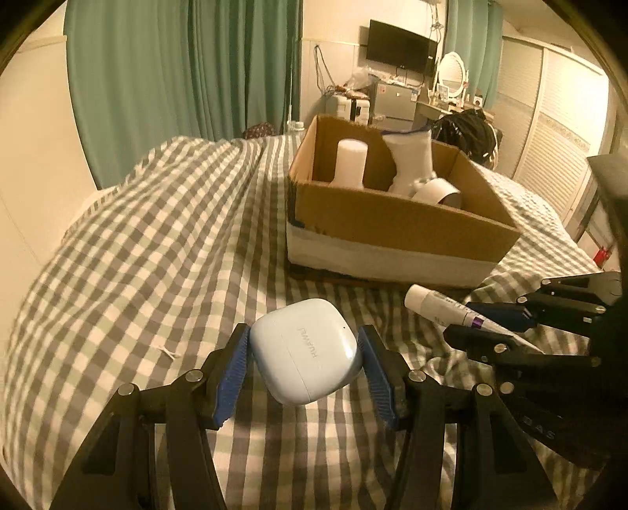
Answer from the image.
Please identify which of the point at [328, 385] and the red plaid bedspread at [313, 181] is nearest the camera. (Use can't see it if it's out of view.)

can't see it

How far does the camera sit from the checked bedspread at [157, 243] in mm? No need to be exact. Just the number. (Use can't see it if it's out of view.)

172

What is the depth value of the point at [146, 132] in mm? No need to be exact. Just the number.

843

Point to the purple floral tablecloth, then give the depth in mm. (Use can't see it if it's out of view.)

can't see it

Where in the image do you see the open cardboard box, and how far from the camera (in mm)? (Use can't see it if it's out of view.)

[393, 224], 171 millimeters

